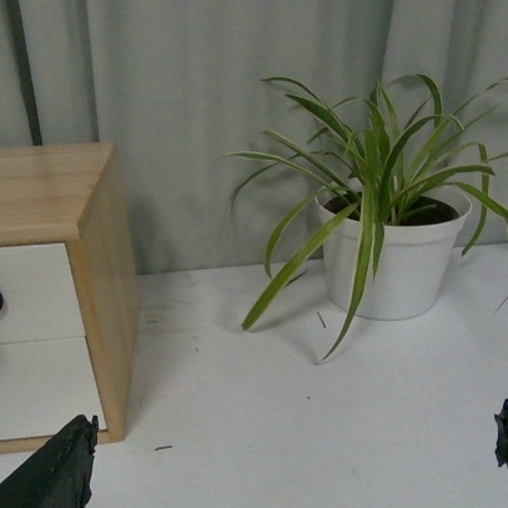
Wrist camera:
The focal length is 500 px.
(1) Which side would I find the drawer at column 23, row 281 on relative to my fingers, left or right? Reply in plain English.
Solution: Relative to the end effector, the drawer at column 23, row 281 falls on the left.
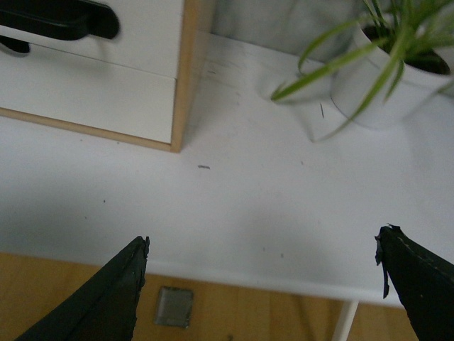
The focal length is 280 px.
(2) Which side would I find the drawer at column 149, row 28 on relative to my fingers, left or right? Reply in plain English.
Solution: Relative to the end effector, the drawer at column 149, row 28 falls on the left.
